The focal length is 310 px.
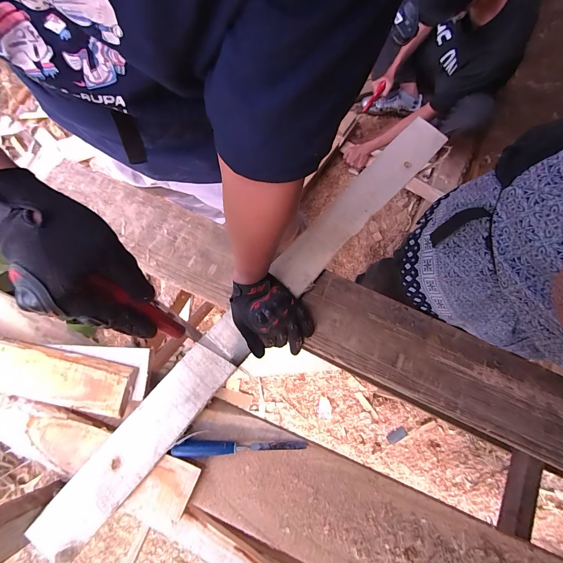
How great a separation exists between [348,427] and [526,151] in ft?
3.61

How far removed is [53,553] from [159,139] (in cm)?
64.6

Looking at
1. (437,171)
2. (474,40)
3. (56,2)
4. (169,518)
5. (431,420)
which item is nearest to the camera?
(56,2)

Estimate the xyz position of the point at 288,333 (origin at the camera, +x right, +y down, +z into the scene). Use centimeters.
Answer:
(1.2, 9.4, 55.3)

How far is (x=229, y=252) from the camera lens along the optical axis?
624 mm

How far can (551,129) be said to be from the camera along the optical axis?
46.8cm

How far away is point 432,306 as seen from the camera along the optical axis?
566 mm

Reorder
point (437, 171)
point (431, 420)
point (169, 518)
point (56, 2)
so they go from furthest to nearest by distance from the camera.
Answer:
1. point (437, 171)
2. point (431, 420)
3. point (169, 518)
4. point (56, 2)

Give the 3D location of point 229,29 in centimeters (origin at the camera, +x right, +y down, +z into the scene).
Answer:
(-3.6, -17.5, 21.4)

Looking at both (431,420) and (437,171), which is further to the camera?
(437,171)

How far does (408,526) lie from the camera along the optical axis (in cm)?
50.5

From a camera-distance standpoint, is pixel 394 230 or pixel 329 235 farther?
pixel 394 230

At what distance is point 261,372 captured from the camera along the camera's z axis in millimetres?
1318

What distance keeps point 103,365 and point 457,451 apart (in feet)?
3.95

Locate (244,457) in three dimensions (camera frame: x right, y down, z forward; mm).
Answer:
(-65, 309, 542)

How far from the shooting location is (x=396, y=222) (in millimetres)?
1287

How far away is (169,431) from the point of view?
0.53m

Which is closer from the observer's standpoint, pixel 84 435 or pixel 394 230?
pixel 84 435

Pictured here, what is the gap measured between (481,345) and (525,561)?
0.34 m

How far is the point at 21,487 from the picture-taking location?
170.8cm

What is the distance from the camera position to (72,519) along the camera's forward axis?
1.611ft

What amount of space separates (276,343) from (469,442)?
1002 mm

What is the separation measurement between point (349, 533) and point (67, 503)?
1.511ft
